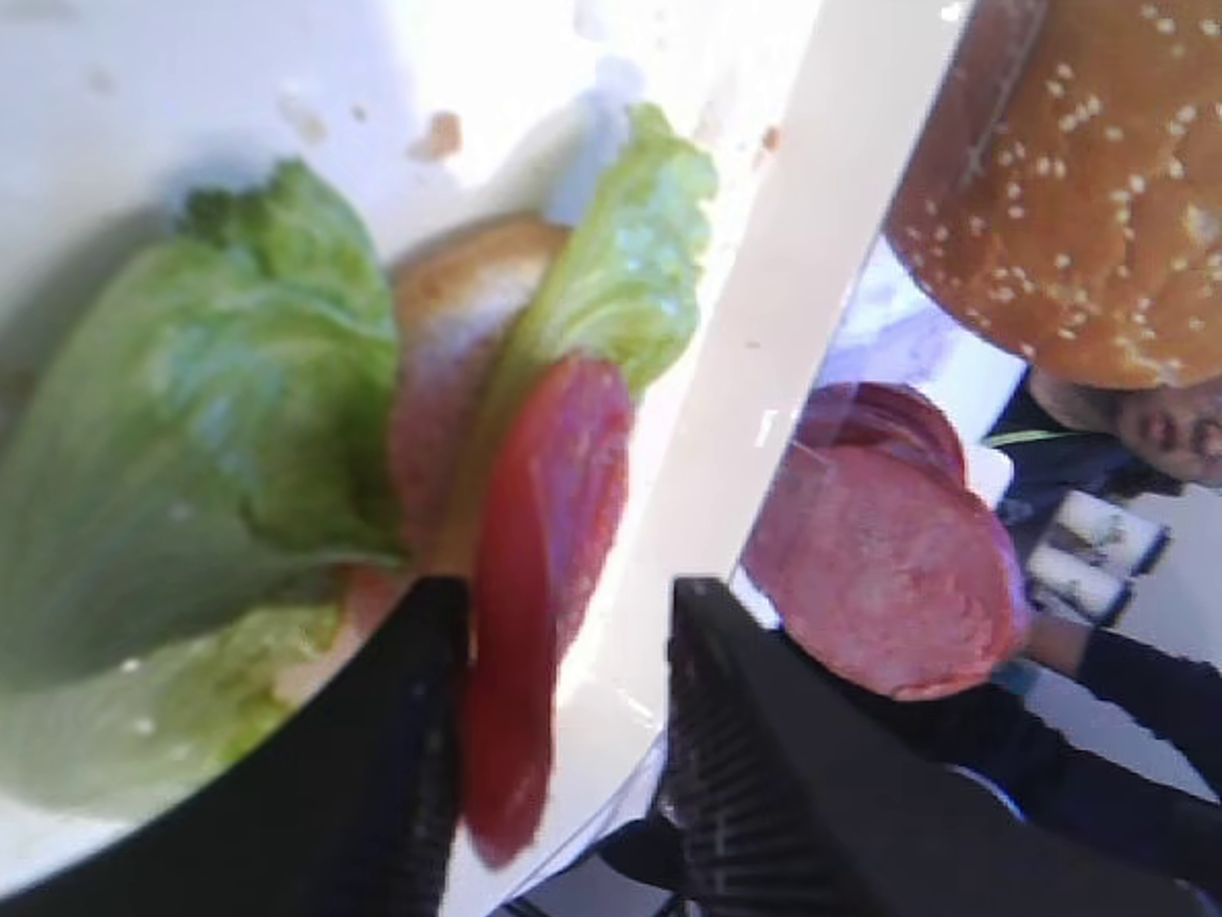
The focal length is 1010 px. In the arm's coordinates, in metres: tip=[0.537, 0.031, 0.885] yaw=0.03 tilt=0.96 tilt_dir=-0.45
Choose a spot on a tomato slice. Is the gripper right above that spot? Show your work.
Tomato slice: at (538, 590)
Spot straight below the gripper: (392, 528)
Error right in the image: about -0.003 m
Error up in the image: about 0.013 m (as if seen from straight overhead; perspective puts the point's pixel below the landing spot)
Image right, in the arm's axes = (cos(yaw), sin(yaw)) = (cos(0.03), sin(0.03)) = (1.000, 0.030)
Image up, in the arm's axes = (-sin(yaw), cos(yaw)) = (-0.030, 1.000)
Move = error right * image right + error up * image up = -0.003 * (1.000, 0.030) + 0.013 * (-0.030, 1.000) = (-0.003, 0.013) m
Goal = tip + move = (0.537, 0.031) + (-0.003, 0.013) = (0.534, 0.044) m
Length of the move = sqrt((-0.003)^2 + 0.013^2) = 0.013 m
Lined up (within 0.02 m)? 0.013 < 0.02, so yes
